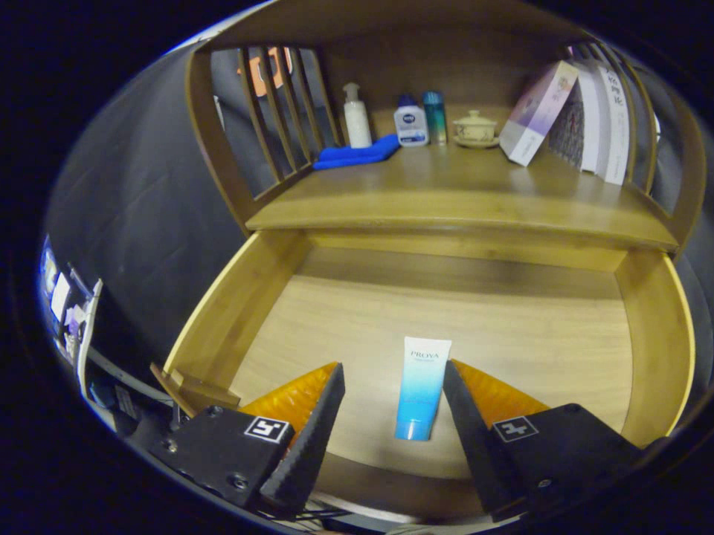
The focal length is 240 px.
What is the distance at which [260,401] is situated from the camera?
0.303 ft

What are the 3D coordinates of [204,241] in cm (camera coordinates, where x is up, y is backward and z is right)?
(12.7, -85.2, -65.7)

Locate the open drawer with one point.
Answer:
(648, 319)

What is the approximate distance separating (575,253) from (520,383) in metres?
0.204

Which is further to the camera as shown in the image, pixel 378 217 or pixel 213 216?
pixel 213 216

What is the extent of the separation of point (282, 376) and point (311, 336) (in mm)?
69

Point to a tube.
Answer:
(421, 388)

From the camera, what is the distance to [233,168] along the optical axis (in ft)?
0.830

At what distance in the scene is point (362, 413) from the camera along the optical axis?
194 mm

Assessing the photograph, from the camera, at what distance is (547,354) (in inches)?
6.69

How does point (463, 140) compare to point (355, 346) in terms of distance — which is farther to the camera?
point (463, 140)

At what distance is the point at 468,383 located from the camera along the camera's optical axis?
0.103 meters

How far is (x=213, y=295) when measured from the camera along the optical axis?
0.795 feet

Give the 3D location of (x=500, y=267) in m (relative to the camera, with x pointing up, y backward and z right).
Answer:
(0.000, -0.271, 0.185)

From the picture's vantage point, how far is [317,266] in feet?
1.229

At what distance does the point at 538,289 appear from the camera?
0.747 feet

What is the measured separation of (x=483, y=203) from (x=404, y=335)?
0.579 ft

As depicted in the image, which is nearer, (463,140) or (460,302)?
(460,302)

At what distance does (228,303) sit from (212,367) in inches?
3.83
